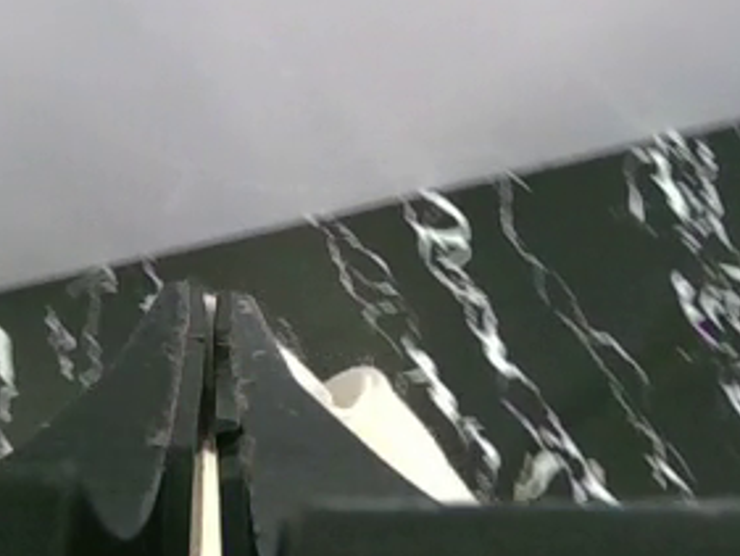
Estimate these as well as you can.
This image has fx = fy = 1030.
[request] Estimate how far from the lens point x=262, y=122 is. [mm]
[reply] about 356 millimetres
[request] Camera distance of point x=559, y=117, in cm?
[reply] about 46.0 centimetres
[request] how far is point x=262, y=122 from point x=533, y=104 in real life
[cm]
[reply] about 13.5 centimetres
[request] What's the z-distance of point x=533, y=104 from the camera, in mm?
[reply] about 438 millimetres
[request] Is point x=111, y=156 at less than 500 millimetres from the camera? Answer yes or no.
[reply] yes
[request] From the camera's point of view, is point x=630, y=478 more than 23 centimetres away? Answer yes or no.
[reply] yes
